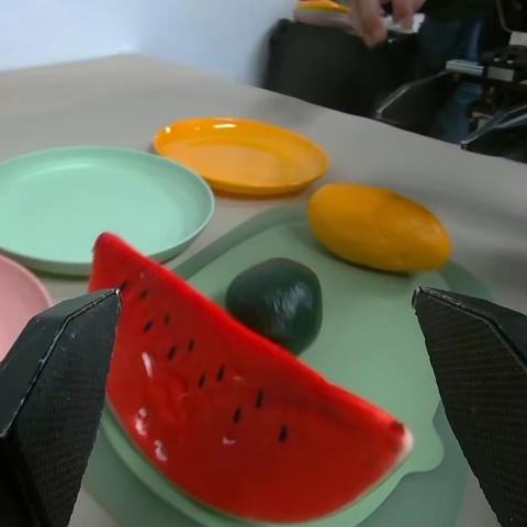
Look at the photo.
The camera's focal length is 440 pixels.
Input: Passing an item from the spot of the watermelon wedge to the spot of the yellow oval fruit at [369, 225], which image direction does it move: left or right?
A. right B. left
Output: A. right
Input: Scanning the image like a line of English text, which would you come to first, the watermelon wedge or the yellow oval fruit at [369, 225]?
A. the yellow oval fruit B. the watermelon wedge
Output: B. the watermelon wedge
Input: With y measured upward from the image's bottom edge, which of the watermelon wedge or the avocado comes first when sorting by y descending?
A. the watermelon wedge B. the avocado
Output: B. the avocado
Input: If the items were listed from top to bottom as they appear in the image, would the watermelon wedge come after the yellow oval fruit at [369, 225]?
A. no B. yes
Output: B. yes
